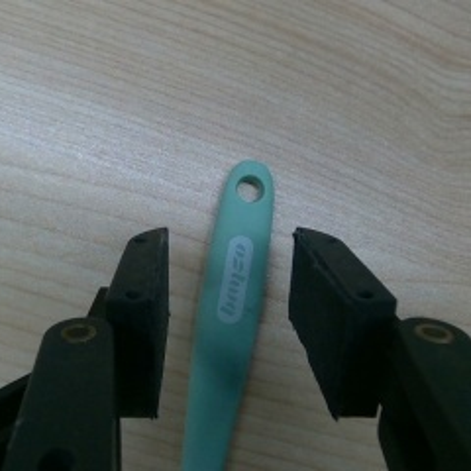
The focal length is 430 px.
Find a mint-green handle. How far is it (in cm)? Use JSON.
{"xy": [238, 254], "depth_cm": 12.0}
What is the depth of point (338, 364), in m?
0.075
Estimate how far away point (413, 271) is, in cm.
12.9
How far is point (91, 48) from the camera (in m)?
0.129
